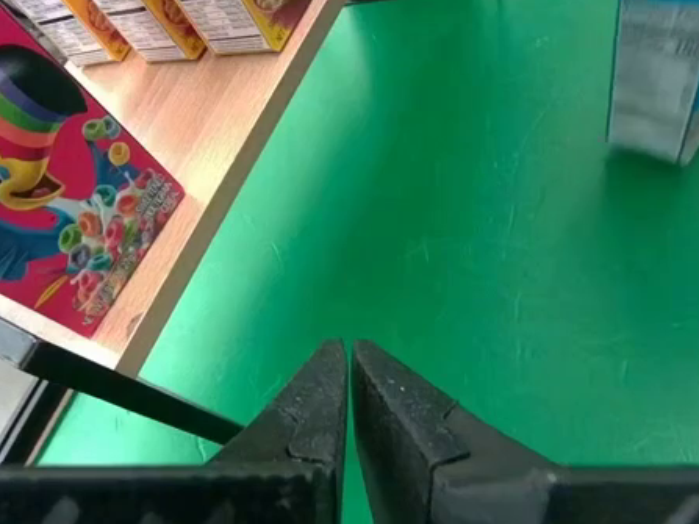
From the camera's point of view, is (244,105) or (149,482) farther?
(244,105)

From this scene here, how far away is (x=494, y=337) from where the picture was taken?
0.286 m

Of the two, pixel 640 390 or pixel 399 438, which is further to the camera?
pixel 640 390

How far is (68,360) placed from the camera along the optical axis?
158mm

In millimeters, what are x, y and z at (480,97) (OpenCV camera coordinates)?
(92, -117, 373)

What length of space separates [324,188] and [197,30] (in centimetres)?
16.9

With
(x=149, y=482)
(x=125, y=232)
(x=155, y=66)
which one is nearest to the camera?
(x=149, y=482)

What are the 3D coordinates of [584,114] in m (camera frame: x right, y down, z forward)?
(0.147, -0.093, 0.336)

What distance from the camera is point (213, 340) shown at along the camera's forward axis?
353 millimetres

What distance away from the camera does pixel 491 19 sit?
0.408m

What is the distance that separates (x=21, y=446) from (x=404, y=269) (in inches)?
12.25

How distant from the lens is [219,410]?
1.065 ft

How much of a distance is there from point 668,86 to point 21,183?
0.276m

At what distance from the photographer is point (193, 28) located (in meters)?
0.246

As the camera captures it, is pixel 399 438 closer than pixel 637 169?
Yes

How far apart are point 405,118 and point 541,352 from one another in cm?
20.4

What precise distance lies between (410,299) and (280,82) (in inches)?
6.03

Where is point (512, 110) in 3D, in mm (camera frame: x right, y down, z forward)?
(109, -103, 358)

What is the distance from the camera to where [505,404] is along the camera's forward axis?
0.267 m

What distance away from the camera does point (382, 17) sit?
0.459m

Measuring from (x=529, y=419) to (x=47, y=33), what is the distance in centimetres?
34.1

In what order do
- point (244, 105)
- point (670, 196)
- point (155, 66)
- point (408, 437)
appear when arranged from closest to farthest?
point (408, 437)
point (244, 105)
point (155, 66)
point (670, 196)

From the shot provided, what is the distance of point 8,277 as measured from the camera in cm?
15.7
